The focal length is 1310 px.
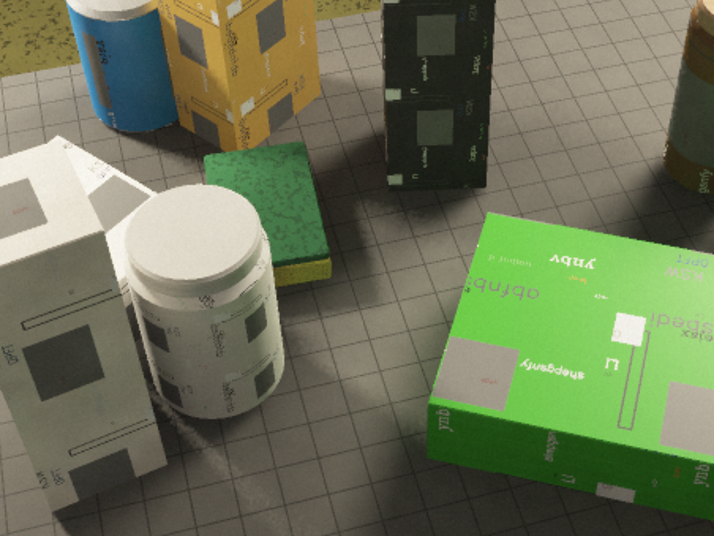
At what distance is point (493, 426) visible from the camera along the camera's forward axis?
73.1 centimetres

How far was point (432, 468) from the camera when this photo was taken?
771mm

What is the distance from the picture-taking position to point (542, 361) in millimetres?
749

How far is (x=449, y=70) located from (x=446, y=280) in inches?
5.41

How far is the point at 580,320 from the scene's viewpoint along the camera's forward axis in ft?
2.519

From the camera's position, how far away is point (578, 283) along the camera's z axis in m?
0.786

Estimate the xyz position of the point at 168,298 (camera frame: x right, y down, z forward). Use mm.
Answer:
(-102, 16, 718)

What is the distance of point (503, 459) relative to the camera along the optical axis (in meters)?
0.753

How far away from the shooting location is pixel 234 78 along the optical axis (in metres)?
0.895

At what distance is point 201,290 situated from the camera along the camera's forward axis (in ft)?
2.327

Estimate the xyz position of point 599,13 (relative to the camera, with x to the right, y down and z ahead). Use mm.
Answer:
(194, -204, 1043)

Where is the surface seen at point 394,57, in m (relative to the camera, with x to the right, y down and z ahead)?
(0.024, -0.133, 0.828)

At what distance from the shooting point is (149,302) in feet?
2.373
